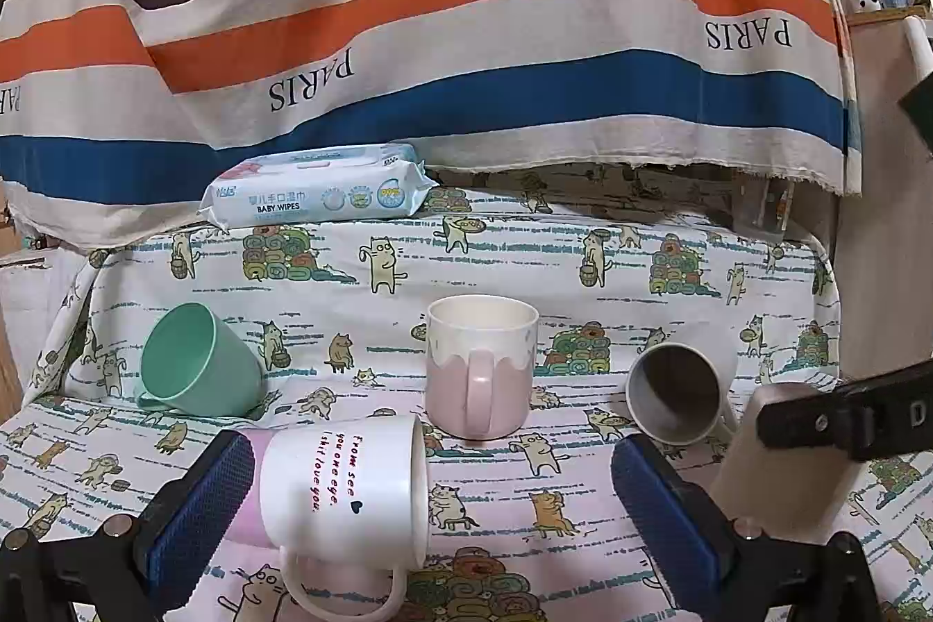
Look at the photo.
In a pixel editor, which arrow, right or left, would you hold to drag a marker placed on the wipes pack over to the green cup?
Left.
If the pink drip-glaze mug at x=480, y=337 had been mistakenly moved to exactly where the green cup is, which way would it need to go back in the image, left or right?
Right.
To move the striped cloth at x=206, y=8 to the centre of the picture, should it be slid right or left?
Right.
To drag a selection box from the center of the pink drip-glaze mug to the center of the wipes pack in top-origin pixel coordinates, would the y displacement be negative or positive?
Negative.
